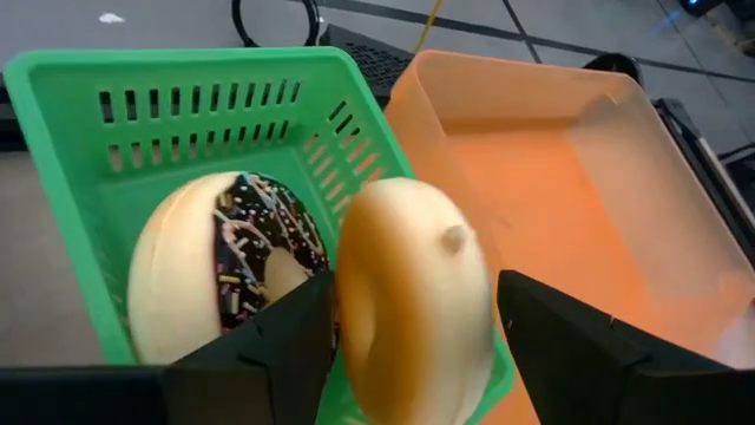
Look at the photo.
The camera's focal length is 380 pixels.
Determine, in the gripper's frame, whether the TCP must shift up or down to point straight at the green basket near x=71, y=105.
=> Shift up.
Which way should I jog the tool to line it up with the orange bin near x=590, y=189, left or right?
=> Hmm, right.
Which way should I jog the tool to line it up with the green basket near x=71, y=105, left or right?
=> Hmm, left.
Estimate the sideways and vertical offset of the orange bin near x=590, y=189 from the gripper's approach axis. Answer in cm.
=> Move the gripper 17.6 centimetres right and 3.7 centimetres down.
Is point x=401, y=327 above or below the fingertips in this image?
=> Point x=401, y=327 appears below the fingertips in the image.
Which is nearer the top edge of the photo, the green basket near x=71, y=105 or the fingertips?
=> The green basket near x=71, y=105 is nearer the top of the photo than the fingertips.
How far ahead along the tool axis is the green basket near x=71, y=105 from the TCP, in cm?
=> 2.1 centimetres from the fingertips.
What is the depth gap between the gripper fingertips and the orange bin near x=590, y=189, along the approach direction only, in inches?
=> 9.1 inches or so.
